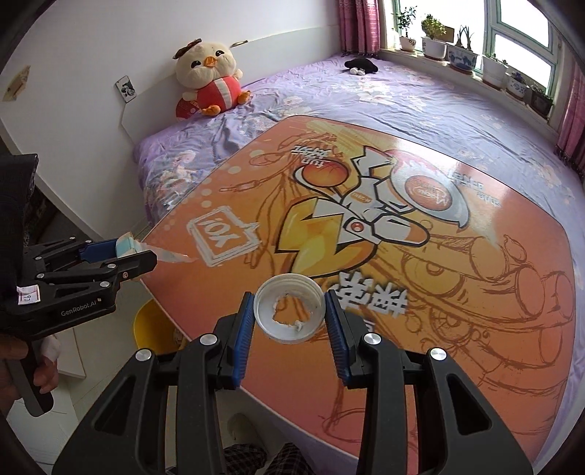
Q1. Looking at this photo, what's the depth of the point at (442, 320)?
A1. 15 cm.

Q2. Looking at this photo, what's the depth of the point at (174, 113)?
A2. 103 cm.

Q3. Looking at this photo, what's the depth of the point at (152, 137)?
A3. 93 cm.

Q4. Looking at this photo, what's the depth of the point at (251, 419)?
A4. 67 cm.

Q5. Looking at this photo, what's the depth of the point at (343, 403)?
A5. 13 cm.

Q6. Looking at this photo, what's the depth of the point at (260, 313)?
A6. 12 cm.

